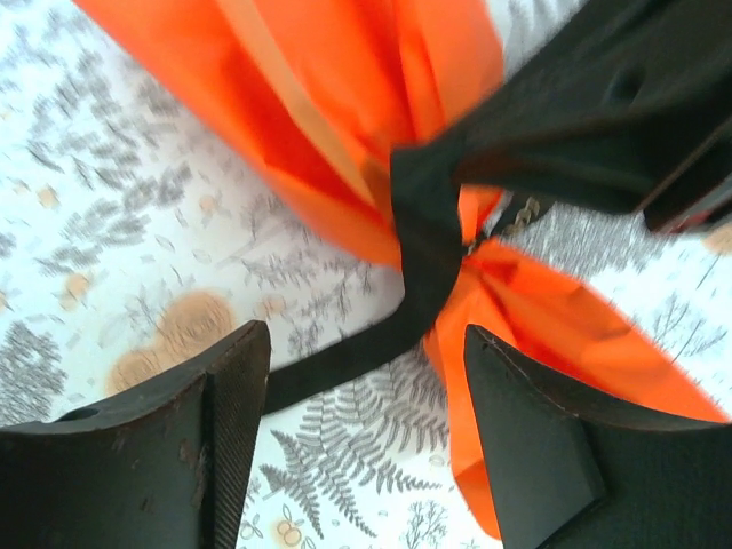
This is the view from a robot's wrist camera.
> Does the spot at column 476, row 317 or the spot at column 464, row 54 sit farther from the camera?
The spot at column 464, row 54
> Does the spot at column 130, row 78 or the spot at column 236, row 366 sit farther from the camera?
The spot at column 130, row 78
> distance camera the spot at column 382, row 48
24 centimetres
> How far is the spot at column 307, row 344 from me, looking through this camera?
26 centimetres
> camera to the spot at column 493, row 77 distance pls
25 centimetres
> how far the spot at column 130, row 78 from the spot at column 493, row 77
24 centimetres
